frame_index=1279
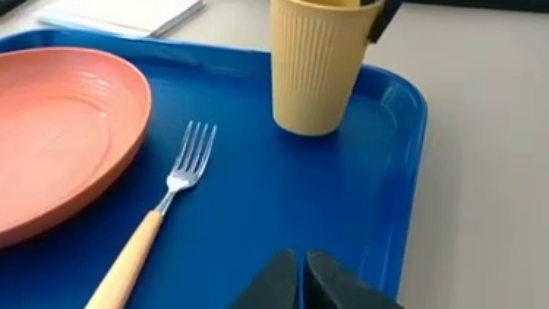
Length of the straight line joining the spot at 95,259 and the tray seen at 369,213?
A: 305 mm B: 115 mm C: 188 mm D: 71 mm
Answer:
C
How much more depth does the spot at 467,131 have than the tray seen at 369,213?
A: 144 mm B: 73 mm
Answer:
B
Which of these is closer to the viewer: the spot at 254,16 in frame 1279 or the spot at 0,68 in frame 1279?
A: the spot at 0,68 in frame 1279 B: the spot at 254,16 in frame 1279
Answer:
A
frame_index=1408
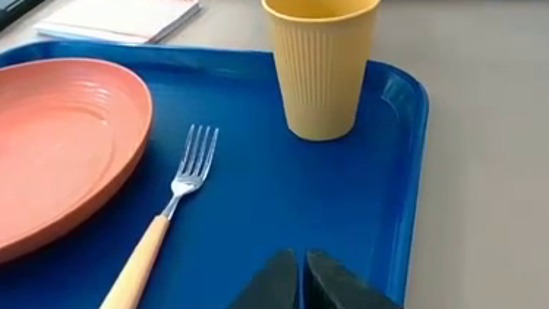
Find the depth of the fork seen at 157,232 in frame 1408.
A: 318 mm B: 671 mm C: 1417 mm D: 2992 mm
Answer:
A
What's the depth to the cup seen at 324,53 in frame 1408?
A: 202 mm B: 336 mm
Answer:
B
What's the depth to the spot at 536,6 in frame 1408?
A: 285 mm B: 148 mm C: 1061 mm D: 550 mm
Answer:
D
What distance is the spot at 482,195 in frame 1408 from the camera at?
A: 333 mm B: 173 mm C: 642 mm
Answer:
A
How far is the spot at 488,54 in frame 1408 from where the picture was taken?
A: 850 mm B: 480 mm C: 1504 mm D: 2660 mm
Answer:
B
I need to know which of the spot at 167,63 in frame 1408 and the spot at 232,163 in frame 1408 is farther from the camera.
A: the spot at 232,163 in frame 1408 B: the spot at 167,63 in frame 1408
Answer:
B
